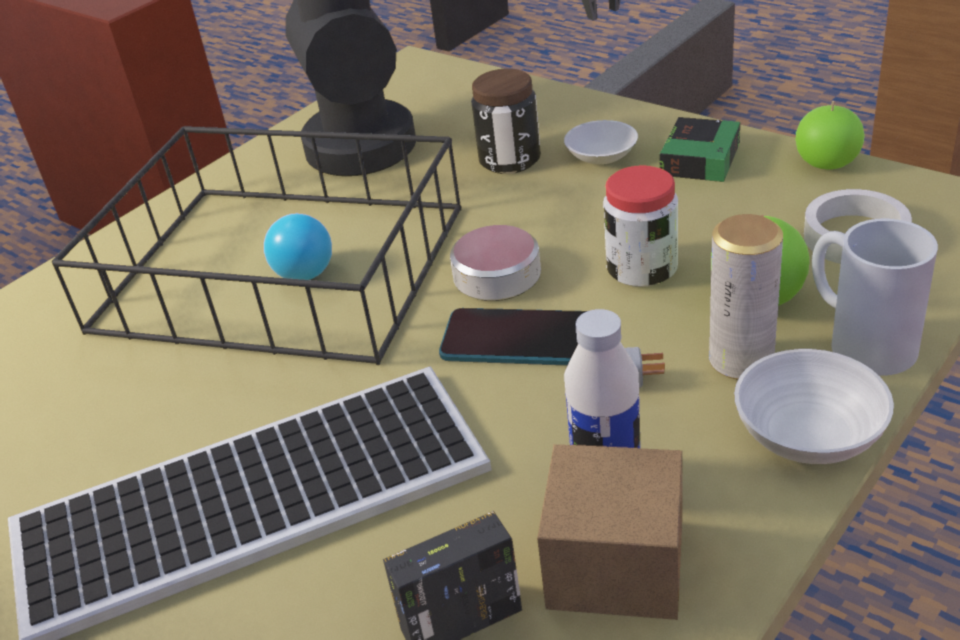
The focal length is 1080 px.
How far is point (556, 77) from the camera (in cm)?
319.7
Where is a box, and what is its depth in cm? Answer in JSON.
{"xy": [700, 148], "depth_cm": 114.4}
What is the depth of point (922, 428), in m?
1.932
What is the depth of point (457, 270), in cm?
101.6
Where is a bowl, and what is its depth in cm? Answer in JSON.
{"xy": [601, 141], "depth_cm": 122.5}
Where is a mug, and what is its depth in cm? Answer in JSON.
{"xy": [878, 292], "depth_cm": 83.5}
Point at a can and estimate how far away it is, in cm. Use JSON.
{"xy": [495, 262], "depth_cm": 100.9}
